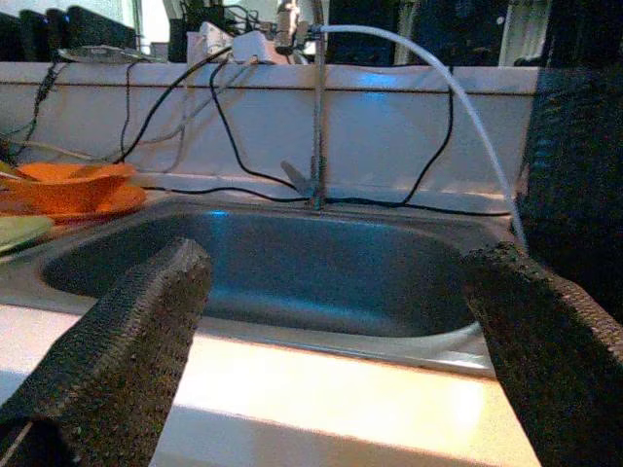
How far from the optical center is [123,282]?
0.249 feet

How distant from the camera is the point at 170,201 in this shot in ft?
2.212

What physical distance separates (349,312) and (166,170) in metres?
0.440

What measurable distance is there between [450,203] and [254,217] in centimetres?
32.8

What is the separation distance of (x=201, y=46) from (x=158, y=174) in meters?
0.250

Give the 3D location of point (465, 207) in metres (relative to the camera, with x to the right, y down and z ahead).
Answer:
(0.258, -0.033, 0.656)

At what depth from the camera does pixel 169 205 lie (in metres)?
0.651

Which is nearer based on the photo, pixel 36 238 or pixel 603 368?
pixel 603 368

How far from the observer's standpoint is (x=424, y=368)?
0.245m

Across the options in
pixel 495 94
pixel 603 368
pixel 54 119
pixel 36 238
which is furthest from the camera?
pixel 54 119

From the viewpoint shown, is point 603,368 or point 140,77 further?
point 140,77

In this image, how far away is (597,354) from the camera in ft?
0.200

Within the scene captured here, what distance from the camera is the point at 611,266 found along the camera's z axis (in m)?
0.304

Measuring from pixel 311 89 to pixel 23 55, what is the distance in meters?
0.659

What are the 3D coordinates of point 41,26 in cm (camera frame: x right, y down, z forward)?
(-56.1, -41.7, 81.1)

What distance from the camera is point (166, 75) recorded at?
0.682 meters

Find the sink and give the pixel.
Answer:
(292,268)

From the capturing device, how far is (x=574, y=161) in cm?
37.5
